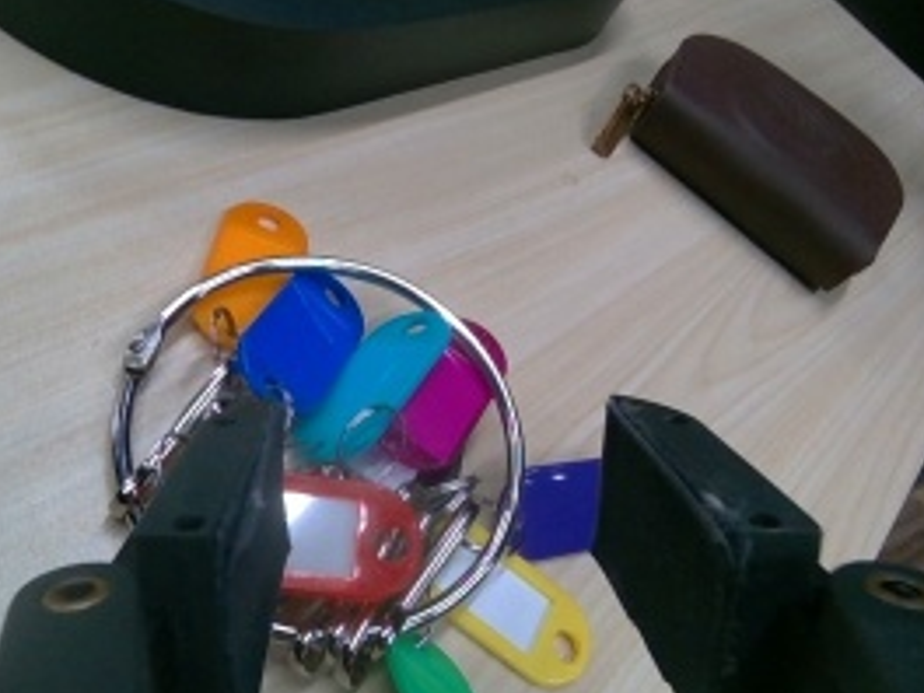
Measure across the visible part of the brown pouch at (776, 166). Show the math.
True span ≈ 10.2 cm
Opposite edges: (651, 87), (884, 235)
Apparent span = √((884 - 651)² + (235 - 87)²) = 276 px
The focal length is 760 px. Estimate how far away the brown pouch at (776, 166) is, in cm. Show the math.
Depth = focal length · true span / apparent span = 760 · 10.2 / 276 = 28.1 cm
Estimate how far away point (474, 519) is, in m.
0.17
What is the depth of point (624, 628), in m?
0.17
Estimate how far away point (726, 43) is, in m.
0.31
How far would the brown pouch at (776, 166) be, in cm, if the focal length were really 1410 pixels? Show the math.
Depth = focal length · true span / apparent span = 1410 · 10.2 / 276 = 52.1 cm
